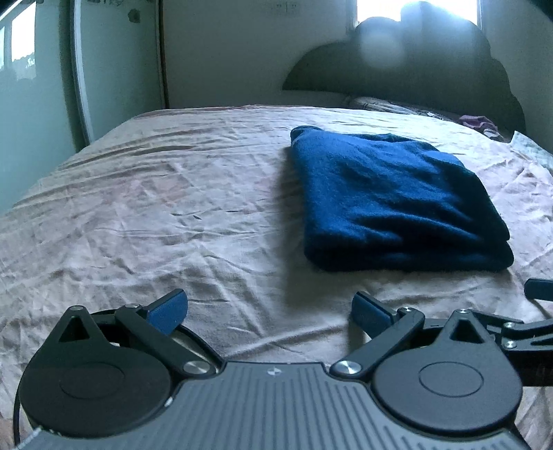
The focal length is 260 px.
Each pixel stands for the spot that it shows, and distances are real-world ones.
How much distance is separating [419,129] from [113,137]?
30.19 inches

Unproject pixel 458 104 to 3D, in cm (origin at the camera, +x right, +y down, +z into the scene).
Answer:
(128.4, -88.5, 127.4)

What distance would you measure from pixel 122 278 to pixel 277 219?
0.136 meters

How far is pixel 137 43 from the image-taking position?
925 mm

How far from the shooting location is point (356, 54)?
1.195 meters

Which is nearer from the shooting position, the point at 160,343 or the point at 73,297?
the point at 160,343

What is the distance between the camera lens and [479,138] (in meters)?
0.578

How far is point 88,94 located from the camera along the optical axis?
690mm

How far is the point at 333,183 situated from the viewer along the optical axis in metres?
0.208

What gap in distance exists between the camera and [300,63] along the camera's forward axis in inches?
49.46

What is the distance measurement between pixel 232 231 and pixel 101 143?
1.552 ft

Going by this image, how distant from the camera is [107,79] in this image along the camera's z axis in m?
0.786

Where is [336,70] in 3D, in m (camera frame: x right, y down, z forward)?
(0.377, -0.951, 1.268)

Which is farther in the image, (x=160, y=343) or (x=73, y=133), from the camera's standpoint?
(x=73, y=133)

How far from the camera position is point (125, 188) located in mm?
276

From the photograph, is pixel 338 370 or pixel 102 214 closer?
pixel 338 370

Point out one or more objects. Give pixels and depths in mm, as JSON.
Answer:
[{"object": "blue garment", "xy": [394, 201], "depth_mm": 208}, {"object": "wrinkled pink bedsheet", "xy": [156, 215], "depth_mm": 231}]

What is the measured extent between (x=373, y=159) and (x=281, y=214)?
11.5cm
